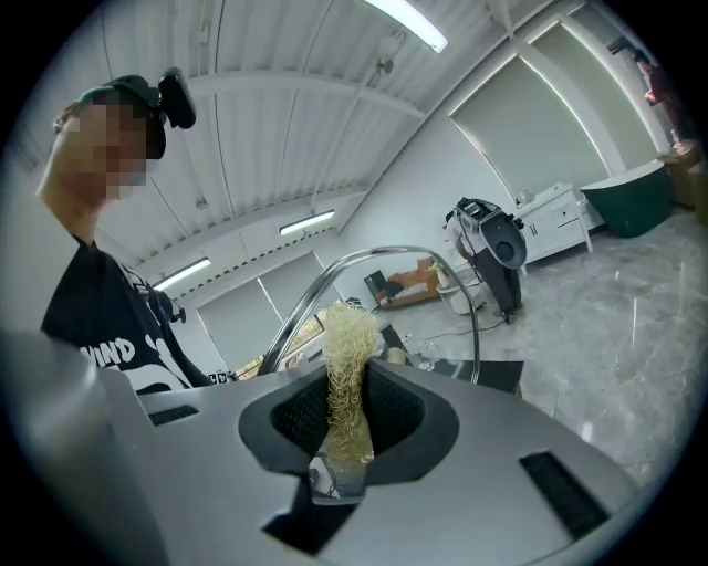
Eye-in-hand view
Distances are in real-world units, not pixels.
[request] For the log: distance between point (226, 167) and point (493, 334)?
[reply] 3.20 m
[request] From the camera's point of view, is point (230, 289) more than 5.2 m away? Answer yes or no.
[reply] no
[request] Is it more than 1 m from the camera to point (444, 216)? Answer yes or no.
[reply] yes
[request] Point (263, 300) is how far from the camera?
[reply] 4.03 m
